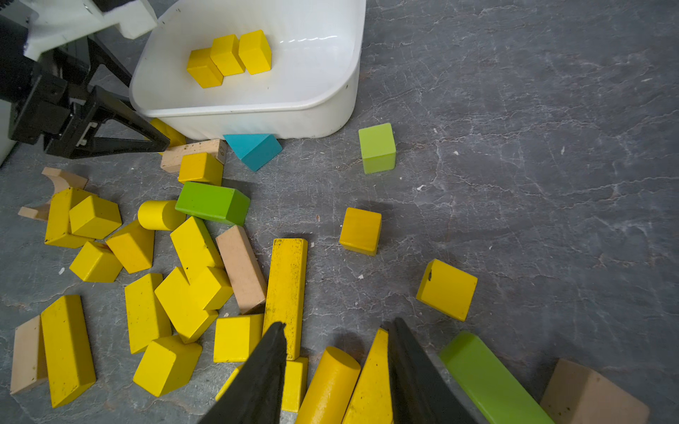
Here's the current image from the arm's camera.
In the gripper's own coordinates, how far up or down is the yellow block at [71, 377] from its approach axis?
0.141 meters down
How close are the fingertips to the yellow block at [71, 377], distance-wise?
0.285 meters
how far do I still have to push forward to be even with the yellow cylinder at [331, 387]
0.033 meters
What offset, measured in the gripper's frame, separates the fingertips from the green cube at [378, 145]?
0.038 meters to the right, 0.038 meters up, 0.152 meters forward
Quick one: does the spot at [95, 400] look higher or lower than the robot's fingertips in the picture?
lower
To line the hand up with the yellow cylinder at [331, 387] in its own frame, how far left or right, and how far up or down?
0.003 meters to the left, 0.094 meters down
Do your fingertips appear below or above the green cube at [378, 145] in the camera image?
below
